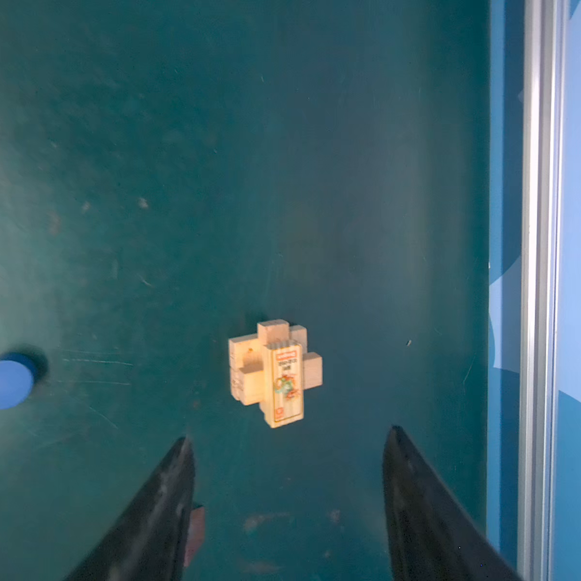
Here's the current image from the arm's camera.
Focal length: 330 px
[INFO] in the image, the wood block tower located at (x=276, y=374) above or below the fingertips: above
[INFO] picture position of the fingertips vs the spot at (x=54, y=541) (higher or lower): higher
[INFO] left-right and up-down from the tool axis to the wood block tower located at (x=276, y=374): 5 mm right, 99 mm down
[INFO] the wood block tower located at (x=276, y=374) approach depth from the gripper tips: 133 mm
